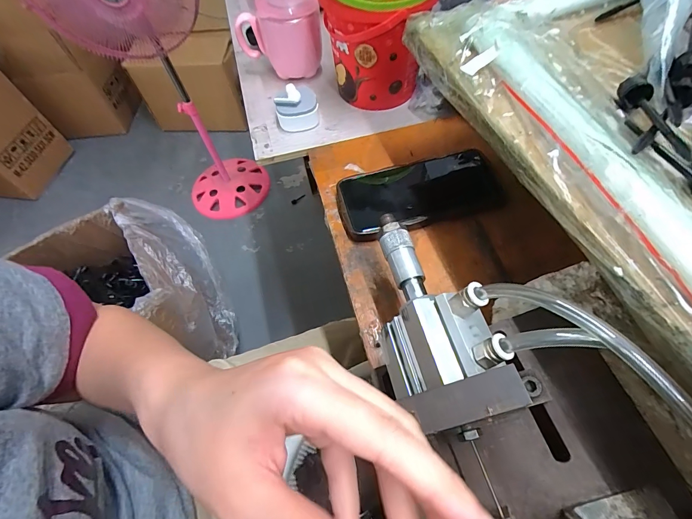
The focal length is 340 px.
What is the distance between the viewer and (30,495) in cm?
18.0

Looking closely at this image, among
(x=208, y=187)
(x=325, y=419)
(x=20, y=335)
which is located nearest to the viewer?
(x=325, y=419)

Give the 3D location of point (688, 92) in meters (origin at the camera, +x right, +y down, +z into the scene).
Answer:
(0.207, -0.101, 0.207)

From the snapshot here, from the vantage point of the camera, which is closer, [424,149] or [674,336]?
[674,336]

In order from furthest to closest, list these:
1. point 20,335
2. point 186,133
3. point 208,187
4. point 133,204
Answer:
point 186,133, point 208,187, point 133,204, point 20,335

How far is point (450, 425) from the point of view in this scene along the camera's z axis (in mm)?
168

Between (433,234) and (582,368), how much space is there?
165 mm

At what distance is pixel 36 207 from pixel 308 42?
5.064ft

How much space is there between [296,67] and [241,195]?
34.02 inches

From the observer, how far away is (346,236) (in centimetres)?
35.0

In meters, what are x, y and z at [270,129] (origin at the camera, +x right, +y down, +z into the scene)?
(-0.099, -0.171, 0.449)

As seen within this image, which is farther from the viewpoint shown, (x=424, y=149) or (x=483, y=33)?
(x=424, y=149)

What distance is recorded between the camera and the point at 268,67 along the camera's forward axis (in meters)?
0.495

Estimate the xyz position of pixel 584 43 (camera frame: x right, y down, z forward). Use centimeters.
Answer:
(17.8, -16.1, 25.6)

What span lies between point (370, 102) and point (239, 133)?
4.153 feet

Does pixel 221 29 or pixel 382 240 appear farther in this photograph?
pixel 221 29

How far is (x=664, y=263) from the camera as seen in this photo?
0.153 metres

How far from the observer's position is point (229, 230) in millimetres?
1261

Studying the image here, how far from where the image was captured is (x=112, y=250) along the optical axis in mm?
832

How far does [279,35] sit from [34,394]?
459 mm

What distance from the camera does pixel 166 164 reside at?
4.940 ft

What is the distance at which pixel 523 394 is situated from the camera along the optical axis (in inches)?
6.42

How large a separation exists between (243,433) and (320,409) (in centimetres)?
3.1
